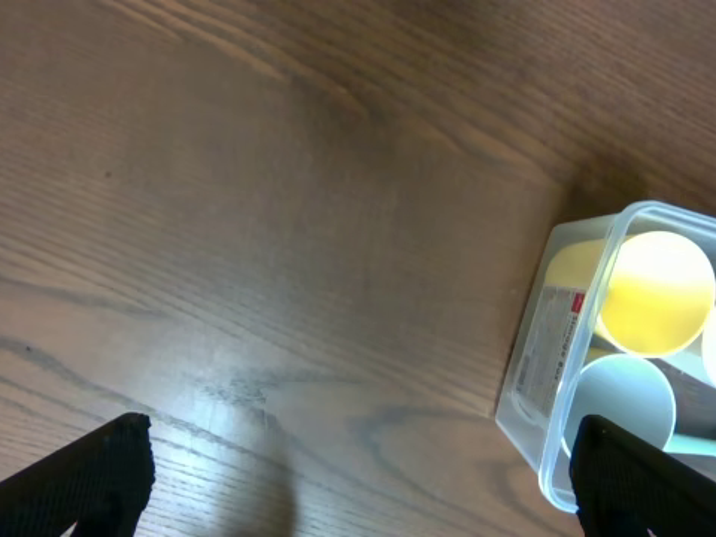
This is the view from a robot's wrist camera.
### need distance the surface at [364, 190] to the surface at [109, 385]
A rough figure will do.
It's about 225 millimeters.

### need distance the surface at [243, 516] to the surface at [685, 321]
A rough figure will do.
It's about 325 millimeters.

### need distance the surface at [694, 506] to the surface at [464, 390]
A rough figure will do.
It's about 317 millimeters.

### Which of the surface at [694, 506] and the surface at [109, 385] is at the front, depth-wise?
I'd say the surface at [694, 506].

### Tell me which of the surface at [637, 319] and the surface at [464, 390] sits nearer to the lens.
The surface at [637, 319] sits closer.

